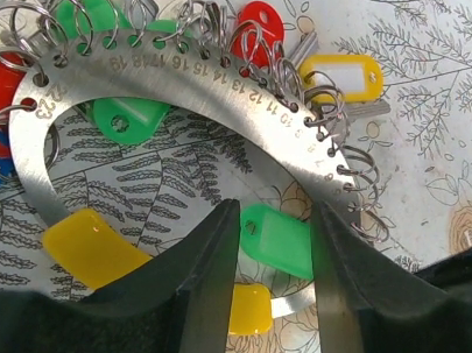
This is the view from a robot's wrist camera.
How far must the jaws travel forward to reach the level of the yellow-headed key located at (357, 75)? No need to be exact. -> 8 centimetres.
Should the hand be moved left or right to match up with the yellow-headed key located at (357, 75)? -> Right.
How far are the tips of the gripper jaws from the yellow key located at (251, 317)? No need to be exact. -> 4 centimetres.
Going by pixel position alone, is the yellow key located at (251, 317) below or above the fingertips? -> Below.
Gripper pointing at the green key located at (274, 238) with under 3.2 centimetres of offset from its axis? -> Yes.
